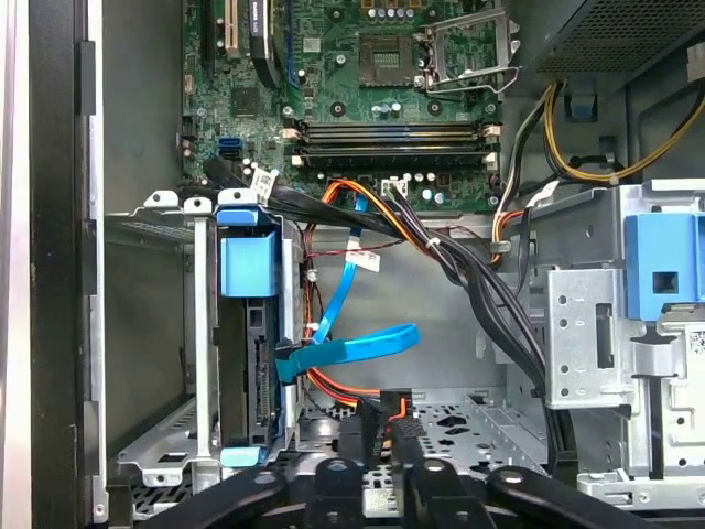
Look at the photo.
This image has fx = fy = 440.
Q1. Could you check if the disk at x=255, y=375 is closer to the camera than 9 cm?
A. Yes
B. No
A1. B

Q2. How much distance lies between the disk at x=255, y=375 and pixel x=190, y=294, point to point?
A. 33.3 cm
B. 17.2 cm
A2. B

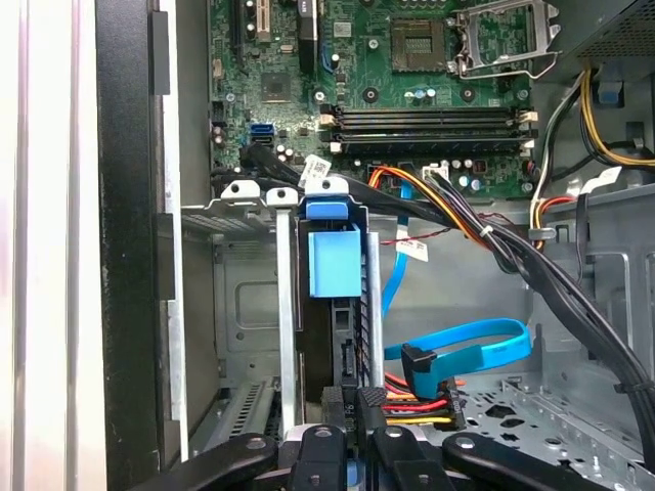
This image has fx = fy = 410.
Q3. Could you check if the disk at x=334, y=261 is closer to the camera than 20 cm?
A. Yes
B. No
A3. A

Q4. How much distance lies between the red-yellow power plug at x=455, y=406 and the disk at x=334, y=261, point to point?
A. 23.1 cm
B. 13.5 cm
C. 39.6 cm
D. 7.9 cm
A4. D

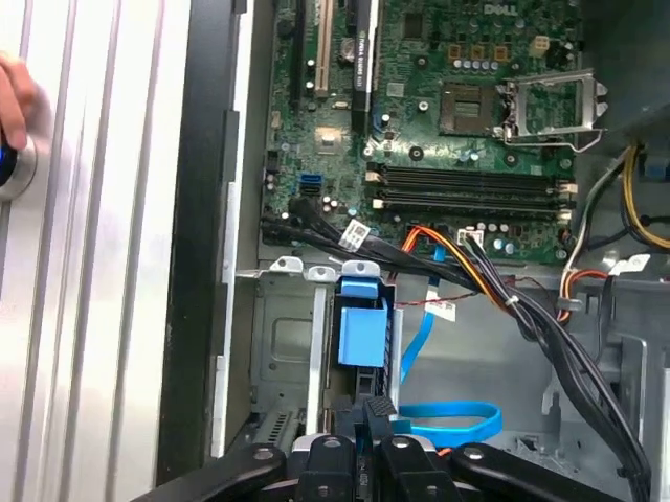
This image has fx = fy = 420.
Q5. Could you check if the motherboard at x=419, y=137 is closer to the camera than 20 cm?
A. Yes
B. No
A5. B

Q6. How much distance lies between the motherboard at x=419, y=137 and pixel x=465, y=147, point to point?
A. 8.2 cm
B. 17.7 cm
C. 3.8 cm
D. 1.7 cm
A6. C

